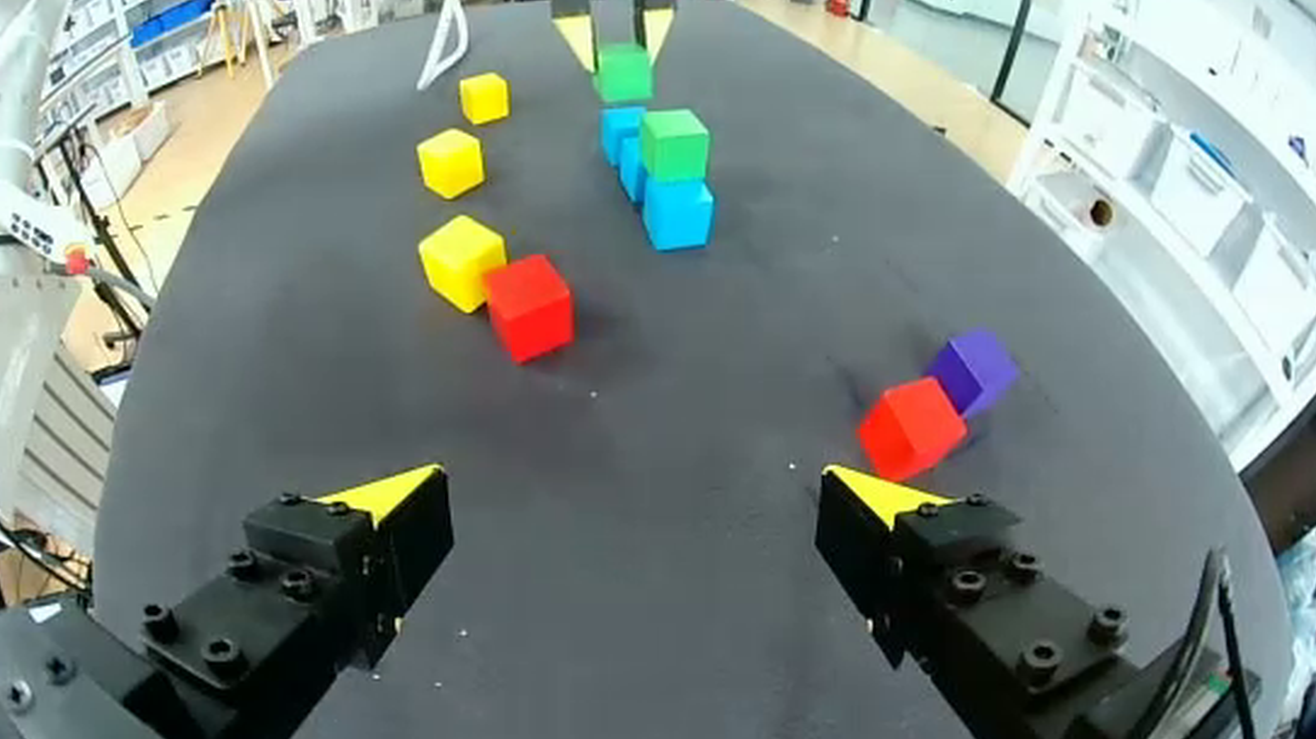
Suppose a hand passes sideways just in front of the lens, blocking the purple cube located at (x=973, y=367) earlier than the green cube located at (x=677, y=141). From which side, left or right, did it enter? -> Right.
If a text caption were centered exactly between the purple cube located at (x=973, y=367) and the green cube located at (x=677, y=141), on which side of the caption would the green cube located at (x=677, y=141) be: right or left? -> Left.
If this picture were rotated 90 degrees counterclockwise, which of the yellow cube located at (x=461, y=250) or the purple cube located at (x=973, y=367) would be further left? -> The yellow cube.
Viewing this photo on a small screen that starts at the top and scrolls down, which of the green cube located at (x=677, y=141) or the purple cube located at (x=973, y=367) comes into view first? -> The green cube.
